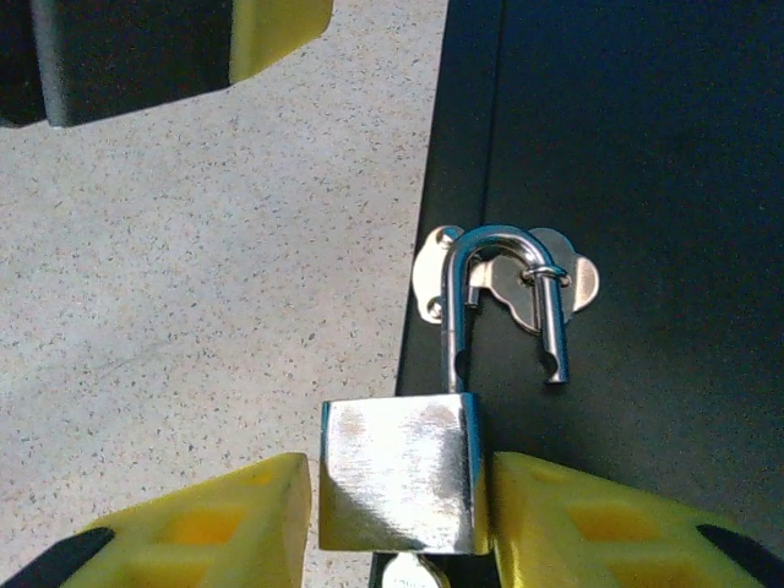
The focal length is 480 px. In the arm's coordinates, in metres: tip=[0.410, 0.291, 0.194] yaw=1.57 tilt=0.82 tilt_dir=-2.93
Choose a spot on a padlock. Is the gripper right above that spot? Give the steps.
Padlock: pixel (397, 472)
Where the gripper would land: (400, 477)
Gap right in the image ≈ 0.001 m
Gap up in the image ≈ 0.001 m
Image right, in the arm's axes = (cos(yaw), sin(yaw)) = (cos(1.57), sin(1.57)) = (0.001, 1.000)
Image up, in the arm's axes = (-sin(yaw), cos(yaw)) = (-1.000, 0.001)
Move = gap right · image right + gap up · image up = 0.001 · (0.001, 1.000) + 0.001 · (-1.000, 0.001) = (-0.001, 0.001) m
Target = tip + move = (0.410, 0.291) + (-0.001, 0.001) = (0.409, 0.292) m
Length of the move = √((-0.001)² + 0.001²) = 0.001 m
Lined up (within 0.02 m)? 0.001 < 0.02, so yes
